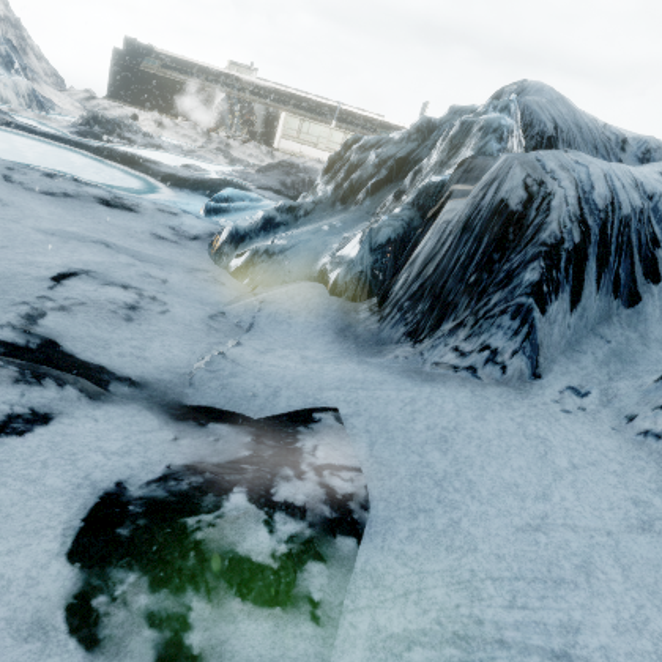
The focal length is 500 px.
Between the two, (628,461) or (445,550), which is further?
(628,461)

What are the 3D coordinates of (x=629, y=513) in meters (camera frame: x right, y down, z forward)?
(2.04, 1.27, 3.64)

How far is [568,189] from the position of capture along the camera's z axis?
5.88m

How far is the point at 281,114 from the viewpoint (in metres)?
40.6

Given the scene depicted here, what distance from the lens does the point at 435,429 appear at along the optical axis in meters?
4.44

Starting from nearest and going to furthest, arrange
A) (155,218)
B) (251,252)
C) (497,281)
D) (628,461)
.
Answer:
(628,461) < (497,281) < (251,252) < (155,218)

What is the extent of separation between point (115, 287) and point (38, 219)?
3890 millimetres

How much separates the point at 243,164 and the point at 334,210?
2359 centimetres

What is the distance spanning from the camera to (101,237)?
969cm

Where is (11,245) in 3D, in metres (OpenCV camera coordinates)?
(-5.11, -1.37, 7.67)

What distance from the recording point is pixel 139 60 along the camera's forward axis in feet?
131

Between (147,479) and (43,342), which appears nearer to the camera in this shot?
(147,479)

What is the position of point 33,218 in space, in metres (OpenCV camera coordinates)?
(-5.82, -2.19, 9.47)

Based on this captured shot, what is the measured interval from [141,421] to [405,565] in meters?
2.36

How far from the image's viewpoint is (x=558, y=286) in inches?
215

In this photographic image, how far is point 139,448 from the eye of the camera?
371 centimetres

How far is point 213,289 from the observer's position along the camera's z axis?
8762mm

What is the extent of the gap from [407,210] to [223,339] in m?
3.55

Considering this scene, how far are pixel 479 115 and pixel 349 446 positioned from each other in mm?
7124

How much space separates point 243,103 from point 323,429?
49544 millimetres

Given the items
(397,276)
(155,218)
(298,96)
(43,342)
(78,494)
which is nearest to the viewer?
(78,494)

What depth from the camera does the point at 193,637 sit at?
249 centimetres

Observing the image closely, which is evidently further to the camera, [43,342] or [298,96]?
[298,96]
